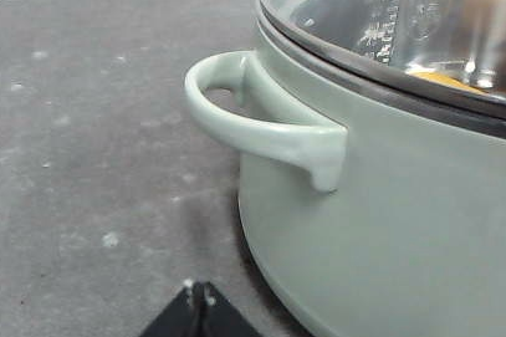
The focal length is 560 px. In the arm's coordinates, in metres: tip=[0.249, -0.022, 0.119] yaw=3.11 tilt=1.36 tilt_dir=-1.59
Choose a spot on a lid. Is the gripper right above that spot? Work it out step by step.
Lid: at (456, 9)
Spot straight below the gripper: below the picture
Offset right in the picture ≈ 0.143 m
Offset up in the picture ≈ 0.223 m
Picture right, in the arm's axes = (cos(yaw), sin(yaw)) = (cos(3.11), sin(3.11)) = (-1.000, 0.032)
Picture up, in the arm's axes = (-sin(yaw), cos(yaw)) = (-0.032, -1.000)
Move = offset right × picture right + offset up × picture up = 0.143 × (-1.000, 0.032) + 0.223 × (-0.032, -1.000) = (-0.150, -0.218) m
Target = tip + move = (0.249, -0.022) + (-0.150, -0.218) = (0.099, -0.240) m
Length of the move = √((-0.150)² + (-0.218)²) = 0.265 m
Lined up (within 0.02 m)? 0.265 ≥ 0.02, so no
